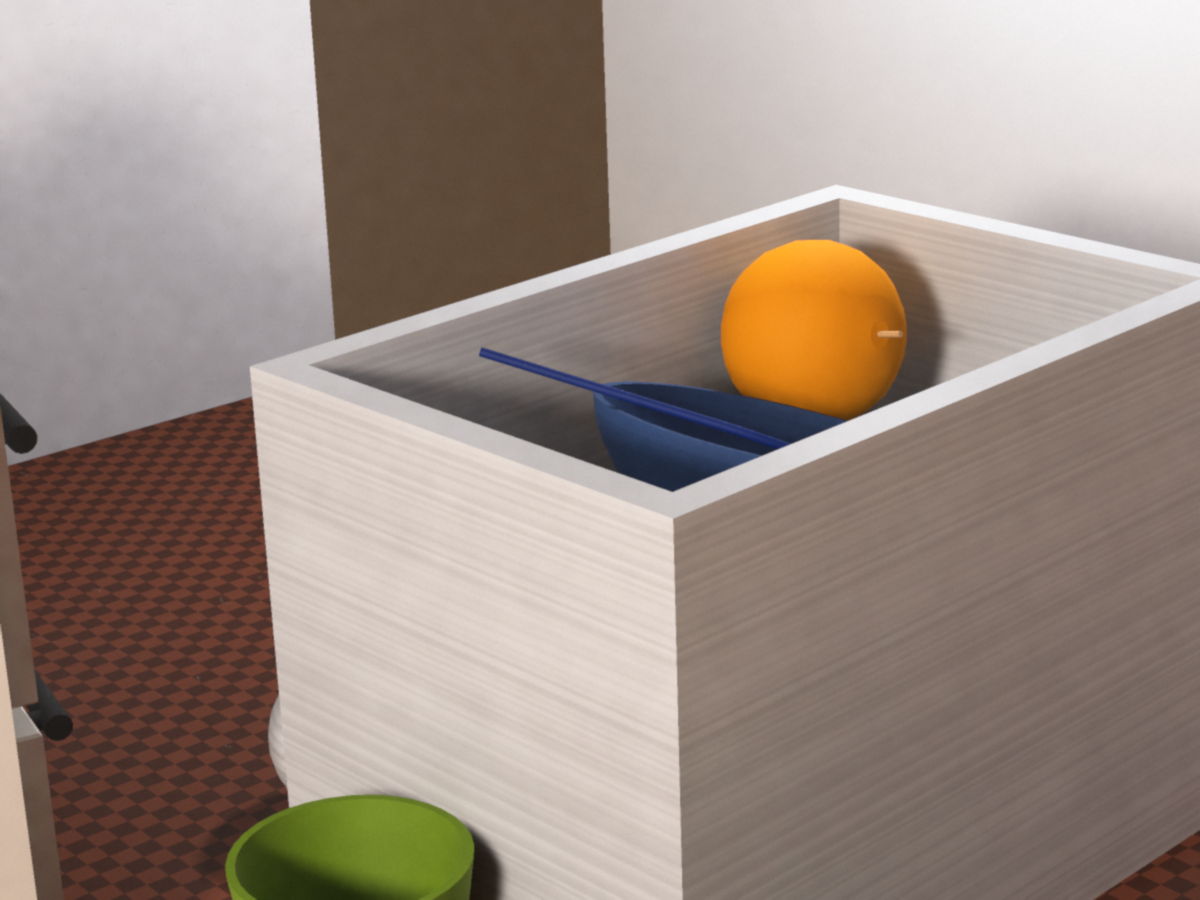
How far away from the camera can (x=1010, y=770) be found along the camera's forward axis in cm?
85.0

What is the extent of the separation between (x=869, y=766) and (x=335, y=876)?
18.5 centimetres

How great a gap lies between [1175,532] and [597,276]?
0.230 meters

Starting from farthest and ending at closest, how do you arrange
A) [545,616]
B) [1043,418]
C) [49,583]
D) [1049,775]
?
[49,583], [1049,775], [1043,418], [545,616]

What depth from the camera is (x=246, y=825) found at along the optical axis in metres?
0.984

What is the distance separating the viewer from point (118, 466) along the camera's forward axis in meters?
1.360

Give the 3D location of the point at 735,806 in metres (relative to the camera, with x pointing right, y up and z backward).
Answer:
(0.041, -0.108, -0.747)

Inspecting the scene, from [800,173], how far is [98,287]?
16.51 inches

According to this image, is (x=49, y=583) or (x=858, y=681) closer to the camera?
(x=858, y=681)

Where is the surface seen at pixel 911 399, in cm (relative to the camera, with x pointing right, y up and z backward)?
(9.8, 1.6, -78.0)

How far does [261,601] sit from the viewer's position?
1185mm

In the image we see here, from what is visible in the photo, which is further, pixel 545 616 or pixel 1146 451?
pixel 1146 451

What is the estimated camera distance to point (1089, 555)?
853 millimetres

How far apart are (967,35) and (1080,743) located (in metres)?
0.573

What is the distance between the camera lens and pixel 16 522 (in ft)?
4.229

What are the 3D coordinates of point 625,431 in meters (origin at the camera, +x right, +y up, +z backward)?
(0.009, 0.006, -0.836)

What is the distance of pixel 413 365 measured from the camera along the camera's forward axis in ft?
2.835

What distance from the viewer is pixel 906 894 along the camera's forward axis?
32.43 inches

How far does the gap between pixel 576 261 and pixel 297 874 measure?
2775mm

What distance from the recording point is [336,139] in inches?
132.04

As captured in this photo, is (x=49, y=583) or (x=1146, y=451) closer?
(x=1146, y=451)

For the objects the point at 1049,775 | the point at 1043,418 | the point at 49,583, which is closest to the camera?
the point at 1043,418

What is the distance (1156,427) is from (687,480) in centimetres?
17.1
